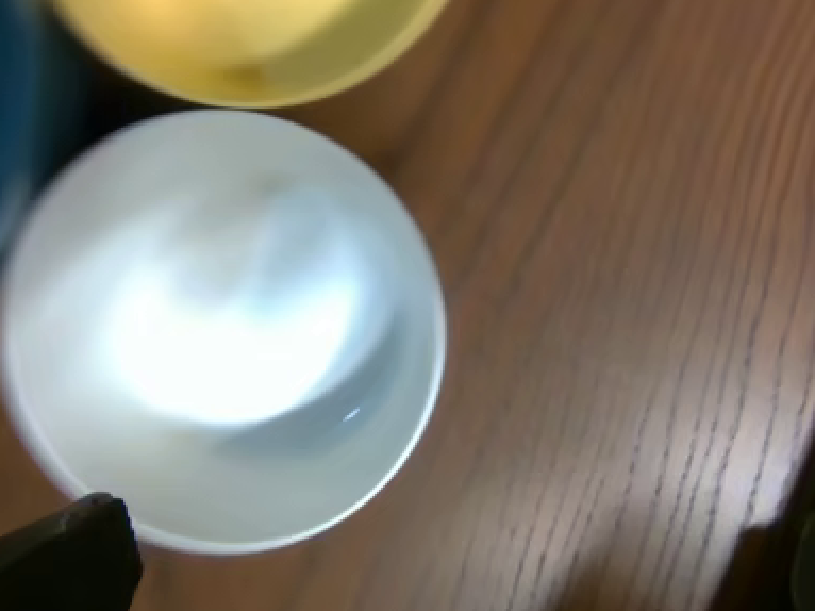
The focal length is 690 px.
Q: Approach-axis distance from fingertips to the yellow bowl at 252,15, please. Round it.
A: 17 cm
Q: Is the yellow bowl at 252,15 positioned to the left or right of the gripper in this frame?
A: left
